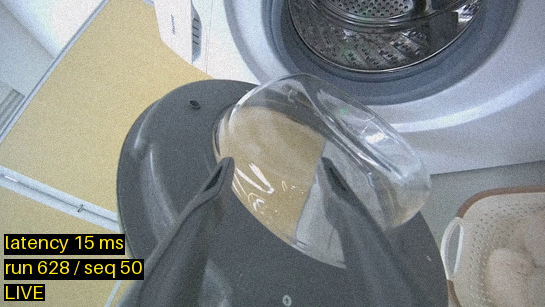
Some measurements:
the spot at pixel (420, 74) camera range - 14 inches
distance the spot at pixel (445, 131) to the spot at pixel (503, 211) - 7 inches
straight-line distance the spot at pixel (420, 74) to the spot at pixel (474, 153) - 10 inches
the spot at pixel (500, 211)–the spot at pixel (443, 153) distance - 6 inches
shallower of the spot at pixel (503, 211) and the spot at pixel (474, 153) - The spot at pixel (503, 211)
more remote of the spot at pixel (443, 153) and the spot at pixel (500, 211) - The spot at pixel (443, 153)
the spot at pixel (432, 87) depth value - 14 inches
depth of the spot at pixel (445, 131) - 16 inches
